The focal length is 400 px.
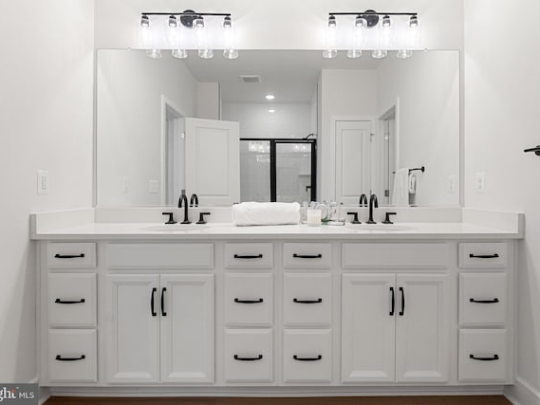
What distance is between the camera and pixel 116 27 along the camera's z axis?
104 inches

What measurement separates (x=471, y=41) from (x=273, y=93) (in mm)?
1284

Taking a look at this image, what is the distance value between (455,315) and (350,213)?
0.88m

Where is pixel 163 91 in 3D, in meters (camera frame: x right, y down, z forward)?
(-0.69, -0.72, 2.63)

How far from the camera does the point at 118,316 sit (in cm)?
201

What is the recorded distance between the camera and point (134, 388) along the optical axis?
2091mm

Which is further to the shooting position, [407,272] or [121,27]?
[121,27]

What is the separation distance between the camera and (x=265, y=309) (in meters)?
2.00

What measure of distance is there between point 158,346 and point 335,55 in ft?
6.69

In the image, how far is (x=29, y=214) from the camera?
197 cm

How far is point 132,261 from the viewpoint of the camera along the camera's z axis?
6.62 feet

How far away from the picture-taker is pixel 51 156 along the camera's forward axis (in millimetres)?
2145

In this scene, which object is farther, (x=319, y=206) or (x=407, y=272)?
(x=319, y=206)

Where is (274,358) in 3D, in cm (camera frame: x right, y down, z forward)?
(2, 78, 201)

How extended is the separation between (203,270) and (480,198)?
168 cm

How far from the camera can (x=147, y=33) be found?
2.63 metres

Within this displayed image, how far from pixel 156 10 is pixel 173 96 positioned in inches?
22.7

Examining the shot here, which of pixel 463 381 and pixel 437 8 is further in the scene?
pixel 437 8

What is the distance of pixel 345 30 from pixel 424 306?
5.90ft

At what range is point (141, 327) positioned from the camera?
6.61ft

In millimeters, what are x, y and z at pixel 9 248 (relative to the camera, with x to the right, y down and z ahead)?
(-1157, 206, 1810)
